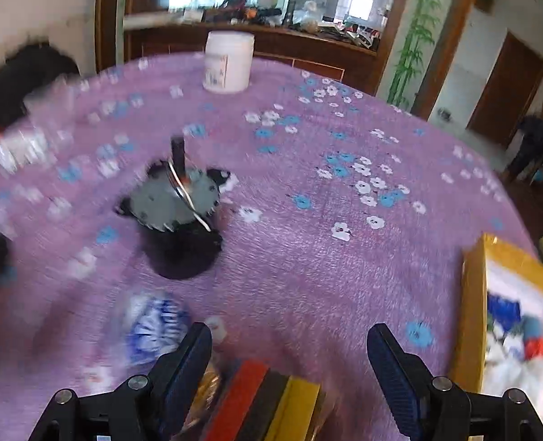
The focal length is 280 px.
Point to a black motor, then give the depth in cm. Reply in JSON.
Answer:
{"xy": [184, 221], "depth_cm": 15.0}

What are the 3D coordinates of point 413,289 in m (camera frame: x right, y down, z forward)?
(0.117, 0.055, 0.201)

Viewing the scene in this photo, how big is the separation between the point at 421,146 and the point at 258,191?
0.352 meters

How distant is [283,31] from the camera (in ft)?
3.106

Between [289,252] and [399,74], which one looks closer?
[289,252]

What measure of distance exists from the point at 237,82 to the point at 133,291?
1.365 ft

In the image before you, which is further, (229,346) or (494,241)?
(494,241)

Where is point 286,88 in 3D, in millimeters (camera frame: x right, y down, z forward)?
(26, -267, 514)

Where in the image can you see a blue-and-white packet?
(151, 330)

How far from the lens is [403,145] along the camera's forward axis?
42.0 cm

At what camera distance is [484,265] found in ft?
0.581

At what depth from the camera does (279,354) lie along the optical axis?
0.152m

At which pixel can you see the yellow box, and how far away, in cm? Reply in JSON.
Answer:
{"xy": [474, 303], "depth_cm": 16.4}

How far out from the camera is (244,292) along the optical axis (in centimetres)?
18.1

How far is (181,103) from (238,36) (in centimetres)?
16.1

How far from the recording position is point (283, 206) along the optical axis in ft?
0.823

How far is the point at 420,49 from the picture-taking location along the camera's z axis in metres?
0.945

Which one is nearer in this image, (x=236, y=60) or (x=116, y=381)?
(x=116, y=381)

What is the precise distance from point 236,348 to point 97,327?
9.3cm

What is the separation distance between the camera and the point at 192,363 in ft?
0.286
